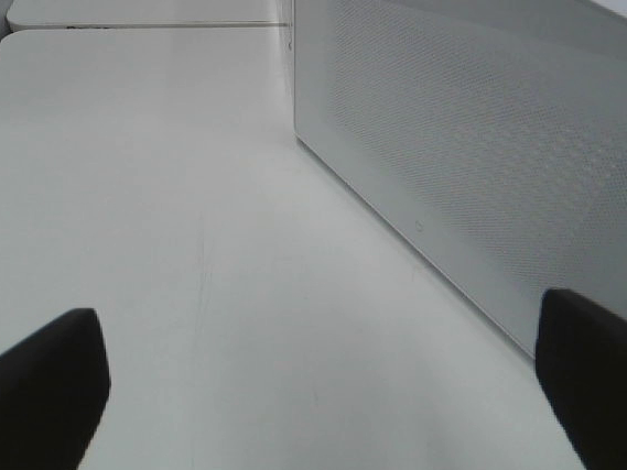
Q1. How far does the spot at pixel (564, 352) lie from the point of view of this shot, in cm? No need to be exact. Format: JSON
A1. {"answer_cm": 11}

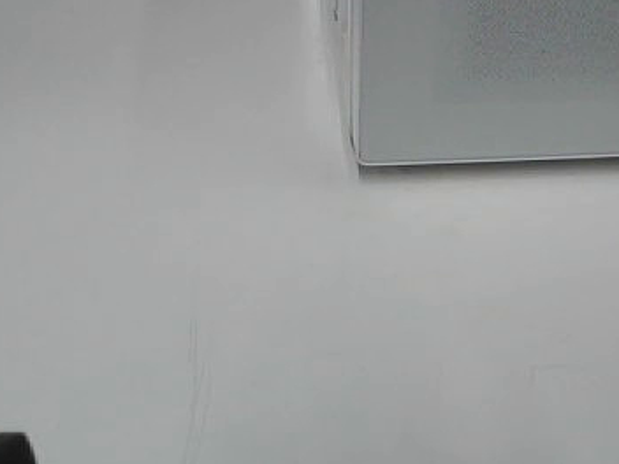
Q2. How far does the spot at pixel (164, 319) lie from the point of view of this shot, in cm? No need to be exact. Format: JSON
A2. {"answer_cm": 47}

